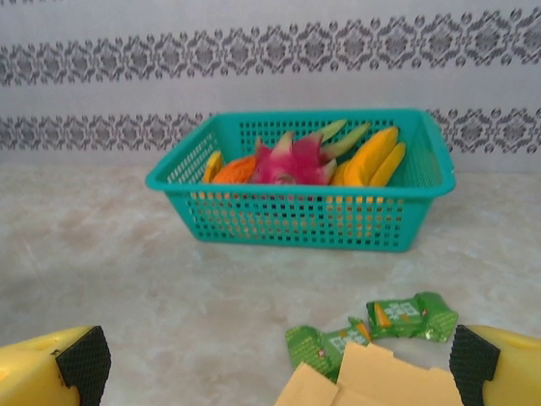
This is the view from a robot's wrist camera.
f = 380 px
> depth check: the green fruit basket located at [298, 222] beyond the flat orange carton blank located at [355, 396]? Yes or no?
Yes
